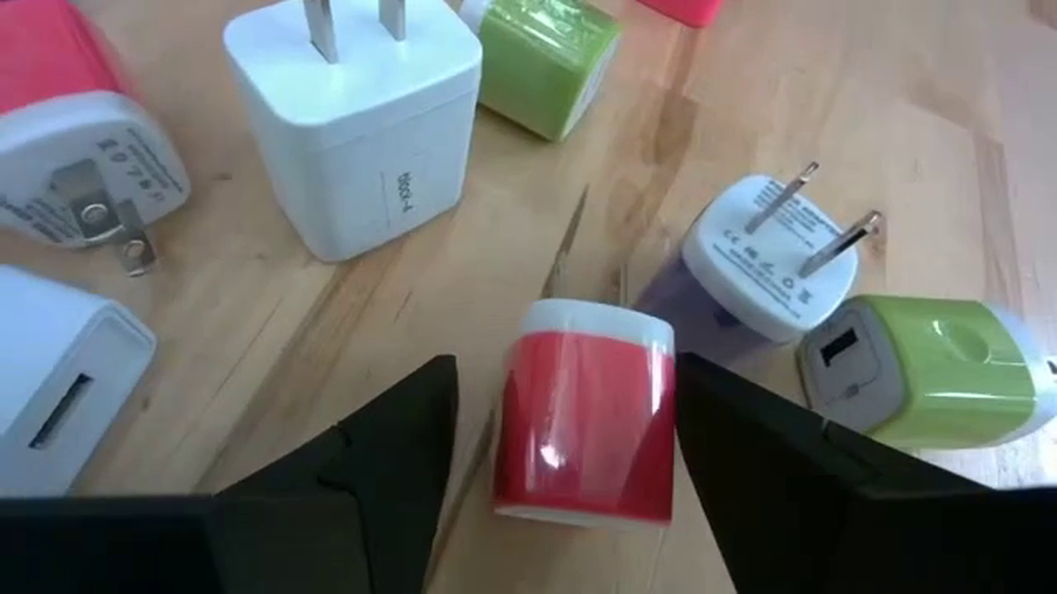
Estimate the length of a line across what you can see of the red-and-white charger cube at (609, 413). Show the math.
Real size ≈ 2.9 cm
Edges: (502, 407), (673, 418)
Apparent size = √((673 - 502)² + (418 - 407)²) = 171 px
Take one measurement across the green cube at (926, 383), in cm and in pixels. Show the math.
Real size ≈ 3.1 cm
Edges: (926, 297), (926, 449)
Apparent size = 449 - 297 = 152 px
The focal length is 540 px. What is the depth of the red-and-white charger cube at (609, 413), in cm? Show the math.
Depth = focal length · real size / apparent size = 540 · 2.9 / 171 = 9.2 cm
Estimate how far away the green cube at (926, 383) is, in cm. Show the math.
Depth = focal length · real size / apparent size = 540 · 3.1 / 152 = 11.0 cm
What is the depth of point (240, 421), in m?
0.102
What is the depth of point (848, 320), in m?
0.116
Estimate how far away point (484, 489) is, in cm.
10.5
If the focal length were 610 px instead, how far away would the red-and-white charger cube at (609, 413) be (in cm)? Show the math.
Depth = focal length · real size / apparent size = 610 · 2.9 / 171 = 10.3 cm
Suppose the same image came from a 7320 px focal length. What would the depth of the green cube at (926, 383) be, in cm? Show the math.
Depth = focal length · real size / apparent size = 7320 · 3.1 / 152 = 149.3 cm
